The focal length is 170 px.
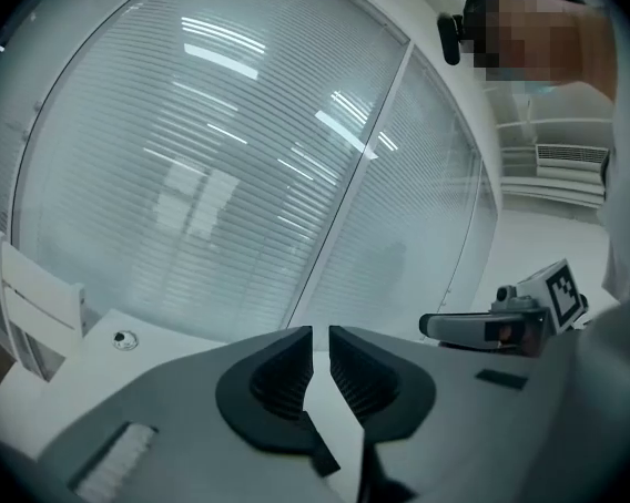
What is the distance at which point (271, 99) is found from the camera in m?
0.349

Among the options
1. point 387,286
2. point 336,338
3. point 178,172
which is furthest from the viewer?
point 387,286

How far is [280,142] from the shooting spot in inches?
15.62

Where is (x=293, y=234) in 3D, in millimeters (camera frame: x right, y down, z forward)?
(-63, -50, 483)

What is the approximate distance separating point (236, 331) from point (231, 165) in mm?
486

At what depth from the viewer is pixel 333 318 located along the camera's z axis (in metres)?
0.625

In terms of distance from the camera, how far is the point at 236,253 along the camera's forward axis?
42.8cm

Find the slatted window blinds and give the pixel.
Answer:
(219, 184)

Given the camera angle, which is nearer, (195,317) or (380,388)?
(380,388)

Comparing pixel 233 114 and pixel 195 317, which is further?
pixel 195 317

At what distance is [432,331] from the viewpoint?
0.503ft

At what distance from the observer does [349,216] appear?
1.783 ft

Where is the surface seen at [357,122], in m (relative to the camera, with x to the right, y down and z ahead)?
(0.142, -0.434, 0.466)

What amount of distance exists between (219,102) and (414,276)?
3.375 ft

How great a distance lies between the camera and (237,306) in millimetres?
464

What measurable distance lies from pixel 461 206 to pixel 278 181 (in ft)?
3.927

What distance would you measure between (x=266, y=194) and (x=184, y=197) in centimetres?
20.8

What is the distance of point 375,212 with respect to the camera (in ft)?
1.915
